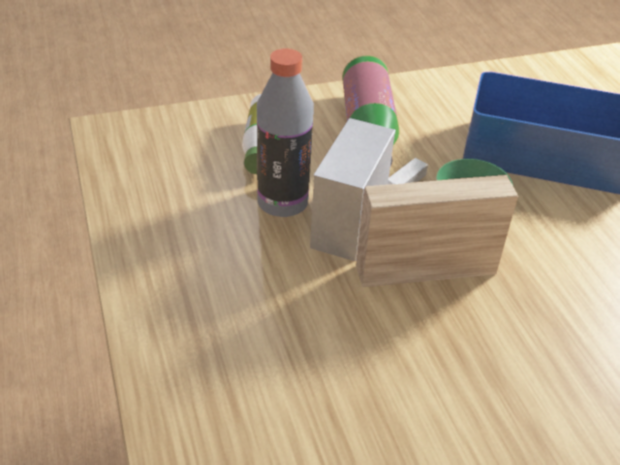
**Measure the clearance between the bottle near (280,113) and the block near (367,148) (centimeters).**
3

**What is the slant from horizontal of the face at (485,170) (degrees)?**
65

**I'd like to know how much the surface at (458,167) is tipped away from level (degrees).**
65

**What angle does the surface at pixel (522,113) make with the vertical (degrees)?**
0

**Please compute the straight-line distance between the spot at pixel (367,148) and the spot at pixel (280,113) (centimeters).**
9

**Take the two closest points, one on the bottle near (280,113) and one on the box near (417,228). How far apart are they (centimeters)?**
10

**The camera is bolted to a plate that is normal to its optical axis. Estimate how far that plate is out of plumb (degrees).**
42

